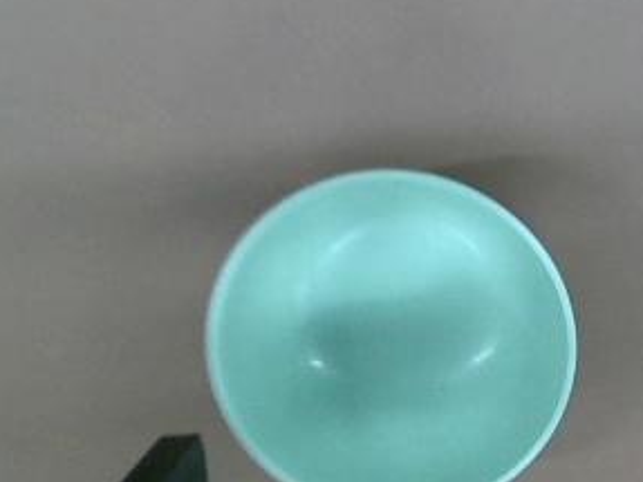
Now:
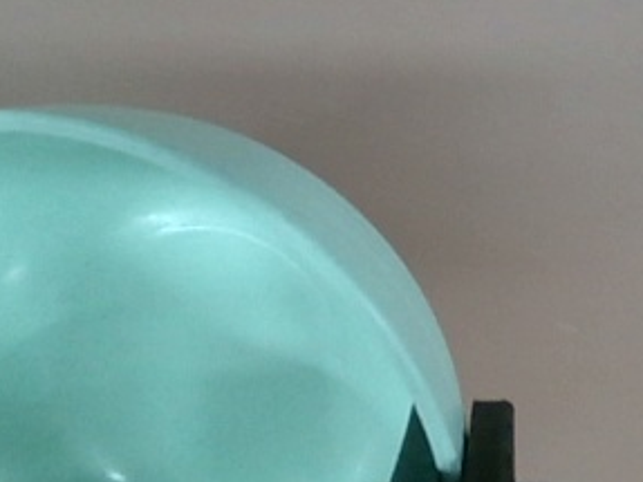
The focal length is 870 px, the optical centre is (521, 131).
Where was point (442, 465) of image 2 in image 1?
on the gripper
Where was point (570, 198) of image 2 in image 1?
[324, 98]
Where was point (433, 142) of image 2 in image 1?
[125, 49]
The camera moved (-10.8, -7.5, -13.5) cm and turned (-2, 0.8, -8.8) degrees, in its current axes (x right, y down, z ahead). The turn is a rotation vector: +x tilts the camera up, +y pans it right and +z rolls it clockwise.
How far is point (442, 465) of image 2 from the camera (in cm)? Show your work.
In image 1: it moves with the camera, so can't triangulate
Depth ~ 13.5 cm
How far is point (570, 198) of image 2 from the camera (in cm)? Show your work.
In image 1: (324, 98)
Lens distortion: small
Corrected for the turn = (324, 98) rotated by (2, -0.8, 8.8) degrees = (320, 37)
Disparity in x = 320 - 570 = -250 px
Pixels from centre = 320 - 521 = -201 px
Depth = (focal length * move right - pixels from centre * move ahead) / disparity = (870 * (-10.8) - (-201) * (-13.5)) / (-250) = (-9396 - 2713.5) / (-250) = -12109.5 / (-250) = 48.4 cm
